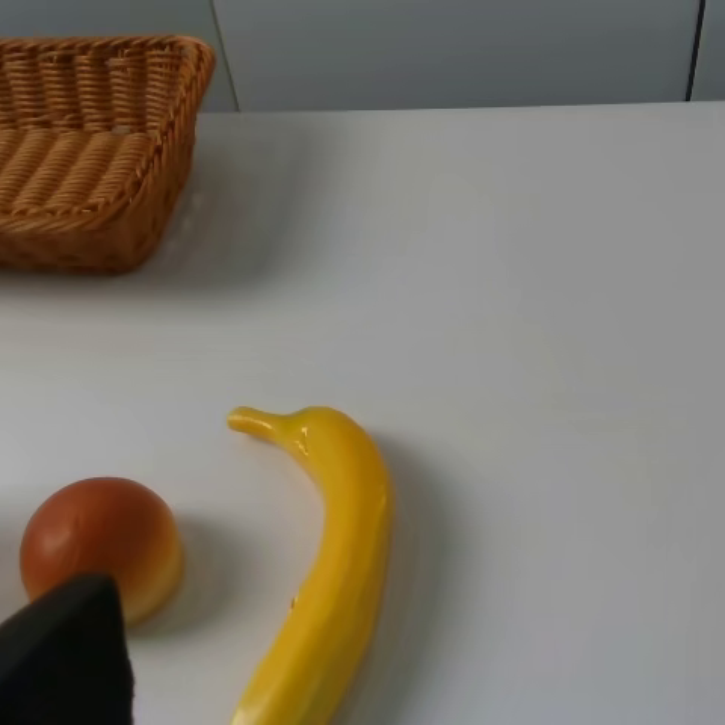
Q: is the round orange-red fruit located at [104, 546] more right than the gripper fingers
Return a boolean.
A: false
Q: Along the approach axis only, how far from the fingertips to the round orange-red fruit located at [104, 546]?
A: 22.9 centimetres
